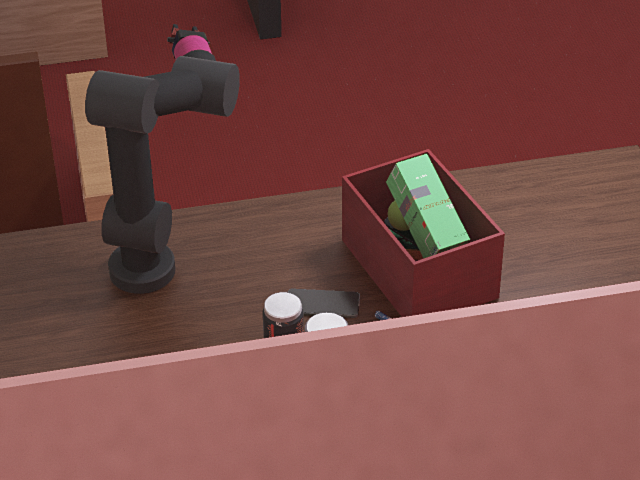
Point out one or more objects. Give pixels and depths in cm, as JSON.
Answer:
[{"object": "box", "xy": [426, 206], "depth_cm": 307.3}]

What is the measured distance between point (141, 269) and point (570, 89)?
7.292ft

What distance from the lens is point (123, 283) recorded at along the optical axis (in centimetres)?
319.5

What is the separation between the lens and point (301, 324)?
9.889 feet

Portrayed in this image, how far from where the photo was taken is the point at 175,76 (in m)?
3.02

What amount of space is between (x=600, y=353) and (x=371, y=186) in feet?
2.78

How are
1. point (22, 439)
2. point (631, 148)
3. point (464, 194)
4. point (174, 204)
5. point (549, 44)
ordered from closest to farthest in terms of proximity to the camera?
1. point (22, 439)
2. point (464, 194)
3. point (631, 148)
4. point (174, 204)
5. point (549, 44)

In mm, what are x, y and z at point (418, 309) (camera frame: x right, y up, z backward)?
(191, -135, -3095)

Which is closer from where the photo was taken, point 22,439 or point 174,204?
point 22,439

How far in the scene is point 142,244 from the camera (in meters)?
3.13

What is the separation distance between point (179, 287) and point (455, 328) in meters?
0.93

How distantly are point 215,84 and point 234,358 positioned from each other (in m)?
0.82

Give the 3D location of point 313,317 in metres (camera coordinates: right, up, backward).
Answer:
(-0.013, -0.151, -3.100)

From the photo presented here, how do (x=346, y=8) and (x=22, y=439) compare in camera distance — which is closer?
(x=22, y=439)

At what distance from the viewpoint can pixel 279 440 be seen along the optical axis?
2.52 m

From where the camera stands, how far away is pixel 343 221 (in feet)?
10.78

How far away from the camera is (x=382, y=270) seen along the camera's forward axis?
3.17 metres

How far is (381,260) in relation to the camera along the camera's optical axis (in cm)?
315.7
